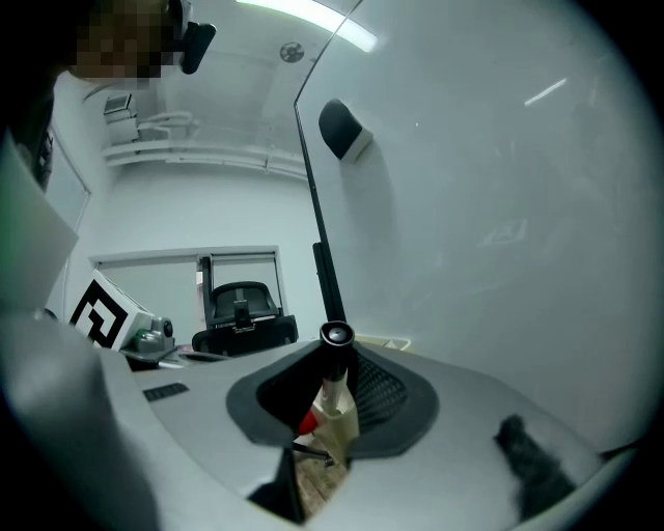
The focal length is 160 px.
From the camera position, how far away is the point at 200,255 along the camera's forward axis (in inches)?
53.59

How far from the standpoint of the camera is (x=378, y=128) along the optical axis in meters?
0.15

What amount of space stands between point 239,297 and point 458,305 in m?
0.78

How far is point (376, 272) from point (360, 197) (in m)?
0.10

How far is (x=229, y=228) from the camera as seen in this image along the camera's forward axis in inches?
59.42

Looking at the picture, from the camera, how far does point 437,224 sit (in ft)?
0.38

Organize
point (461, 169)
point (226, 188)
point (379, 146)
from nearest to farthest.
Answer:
point (461, 169)
point (379, 146)
point (226, 188)

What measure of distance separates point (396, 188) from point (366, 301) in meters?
0.14

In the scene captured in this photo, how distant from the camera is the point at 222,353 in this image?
583 millimetres

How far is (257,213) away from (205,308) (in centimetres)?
121.1

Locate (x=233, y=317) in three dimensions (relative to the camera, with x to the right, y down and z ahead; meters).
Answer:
(-0.450, 0.235, 0.612)

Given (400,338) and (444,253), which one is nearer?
(444,253)

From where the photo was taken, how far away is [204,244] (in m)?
1.34

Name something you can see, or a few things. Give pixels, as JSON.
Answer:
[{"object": "whiteboard marker", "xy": [335, 357]}]

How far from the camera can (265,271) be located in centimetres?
172.7

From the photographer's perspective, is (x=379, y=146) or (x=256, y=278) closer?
(x=379, y=146)

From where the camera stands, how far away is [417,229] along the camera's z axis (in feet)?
0.43

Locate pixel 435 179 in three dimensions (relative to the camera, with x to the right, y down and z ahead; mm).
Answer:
(85, -72, 109)
